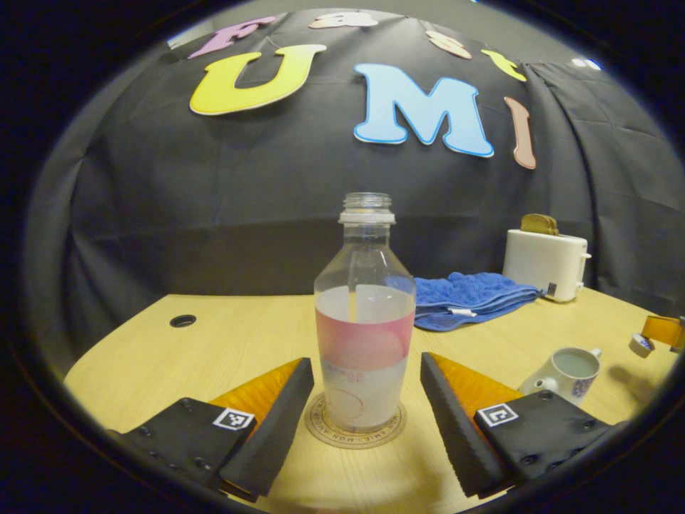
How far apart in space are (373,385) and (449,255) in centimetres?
42.1

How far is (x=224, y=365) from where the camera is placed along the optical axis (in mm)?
236

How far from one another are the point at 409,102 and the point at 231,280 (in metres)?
0.583

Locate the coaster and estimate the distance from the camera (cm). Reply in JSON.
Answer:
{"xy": [354, 432], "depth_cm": 13.1}

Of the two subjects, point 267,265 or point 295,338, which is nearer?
point 295,338

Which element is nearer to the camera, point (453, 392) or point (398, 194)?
point (453, 392)

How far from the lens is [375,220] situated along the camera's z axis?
4.33 inches

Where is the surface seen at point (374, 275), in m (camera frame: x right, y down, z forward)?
(0.016, 0.010, 0.111)

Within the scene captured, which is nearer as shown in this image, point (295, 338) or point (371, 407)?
point (371, 407)

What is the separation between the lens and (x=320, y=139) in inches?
15.20

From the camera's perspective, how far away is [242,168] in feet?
1.265

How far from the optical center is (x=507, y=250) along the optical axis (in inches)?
19.02

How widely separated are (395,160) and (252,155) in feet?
0.926

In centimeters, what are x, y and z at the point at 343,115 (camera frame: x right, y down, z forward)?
(-0.4, -32.4, 37.7)

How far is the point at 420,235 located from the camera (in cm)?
44.5

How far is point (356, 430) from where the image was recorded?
0.129 meters

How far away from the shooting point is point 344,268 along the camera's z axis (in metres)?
0.115

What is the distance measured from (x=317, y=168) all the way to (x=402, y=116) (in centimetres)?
22.7
